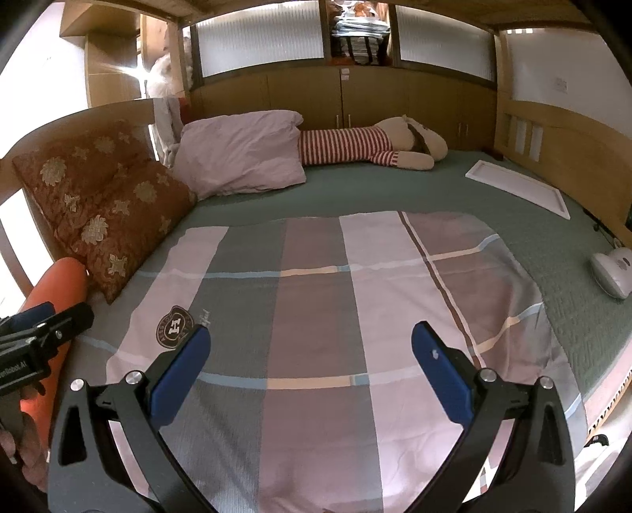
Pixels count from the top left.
Estimate depth: the point at (158,139).
[A] 139.6 cm [B] 83.7 cm [C] 232.8 cm [D] 388.2 cm
=> B
Tell me if the point at (408,166) is farther away than the point at (329,113).
[A] No [B] Yes
=> A
Which one is closer to the lens, the point at (363,203) or the point at (142,326), in this image?
[A] the point at (363,203) [B] the point at (142,326)
=> B
Depth estimate for the point at (413,84), please.
[A] 101.9 cm [B] 56.7 cm
=> A
